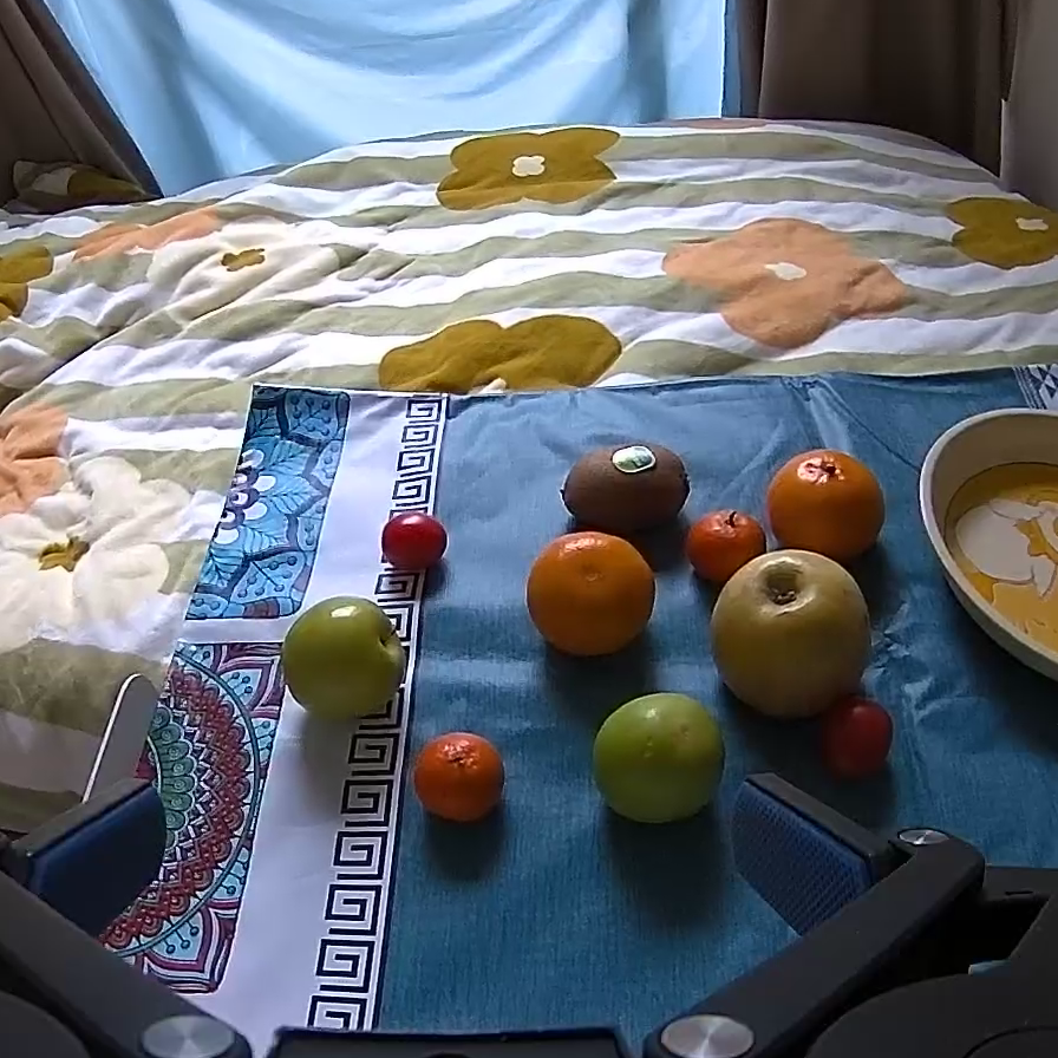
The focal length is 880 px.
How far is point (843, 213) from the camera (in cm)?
105.4
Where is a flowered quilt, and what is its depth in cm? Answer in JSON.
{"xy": [26, 393], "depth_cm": 107.3}
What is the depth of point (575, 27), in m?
1.450
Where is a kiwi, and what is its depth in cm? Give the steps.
Pixel: (624, 489)
Opposite edges: (565, 504), (685, 471)
Span in the image = √((685 - 565)² + (504 - 471)²) = 124 px
Actual span ≈ 6.6 cm
Distance from the camera = focal length · actual span / span in the image = 880 · 6.6 / 124 = 46.8 cm
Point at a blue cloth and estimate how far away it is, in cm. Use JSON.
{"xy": [275, 10], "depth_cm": 142.4}
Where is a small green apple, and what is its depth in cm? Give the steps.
Pixel: (655, 750)
Opposite edges: (593, 758), (723, 758)
Span in the image = 723 - 593 = 130 px
Actual span ≈ 5.2 cm
Distance from the camera = focal length · actual span / span in the image = 880 · 5.2 / 130 = 35.2 cm
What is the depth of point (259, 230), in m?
1.217
